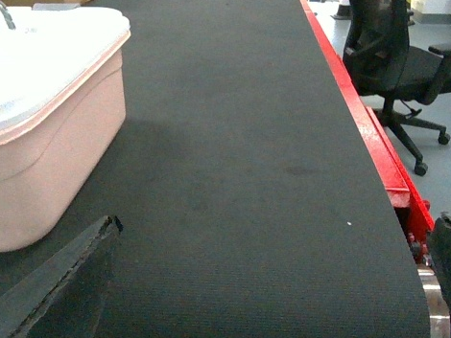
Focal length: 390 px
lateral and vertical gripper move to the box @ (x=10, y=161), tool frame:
Left: 18.9cm; down: 9.4cm.
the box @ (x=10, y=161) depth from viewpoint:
30.1cm.
